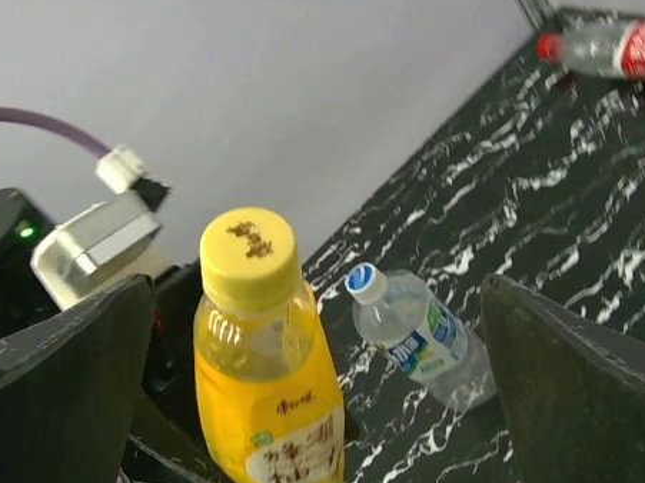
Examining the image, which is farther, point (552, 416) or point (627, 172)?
point (627, 172)

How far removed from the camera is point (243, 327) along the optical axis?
0.181 m

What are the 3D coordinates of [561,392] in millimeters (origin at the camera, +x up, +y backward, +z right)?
(-27, -99, 42)

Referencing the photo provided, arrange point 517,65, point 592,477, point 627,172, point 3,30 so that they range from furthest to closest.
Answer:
1. point 517,65
2. point 3,30
3. point 627,172
4. point 592,477

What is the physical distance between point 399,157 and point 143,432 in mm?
688

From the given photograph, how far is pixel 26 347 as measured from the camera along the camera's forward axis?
96mm

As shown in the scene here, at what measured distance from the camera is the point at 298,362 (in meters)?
0.195

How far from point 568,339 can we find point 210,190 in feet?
2.493

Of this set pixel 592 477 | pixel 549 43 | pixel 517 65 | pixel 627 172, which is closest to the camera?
pixel 592 477

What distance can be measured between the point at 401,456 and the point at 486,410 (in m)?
0.101

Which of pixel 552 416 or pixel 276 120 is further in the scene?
pixel 276 120

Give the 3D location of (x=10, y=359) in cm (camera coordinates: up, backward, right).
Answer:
(-1.9, -9.1, -5.0)

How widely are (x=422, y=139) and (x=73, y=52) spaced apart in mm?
509

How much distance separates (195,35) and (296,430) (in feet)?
2.076

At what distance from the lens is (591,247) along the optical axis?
57.4 cm

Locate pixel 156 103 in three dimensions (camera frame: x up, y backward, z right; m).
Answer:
(0.185, -0.744, -0.223)

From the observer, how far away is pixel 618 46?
0.644m

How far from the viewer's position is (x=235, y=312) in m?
0.175

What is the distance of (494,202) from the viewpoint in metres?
0.699

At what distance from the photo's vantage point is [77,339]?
10.4 cm

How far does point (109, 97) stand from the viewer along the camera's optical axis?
72.1 centimetres

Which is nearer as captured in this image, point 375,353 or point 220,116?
point 375,353

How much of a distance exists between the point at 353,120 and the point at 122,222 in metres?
0.645
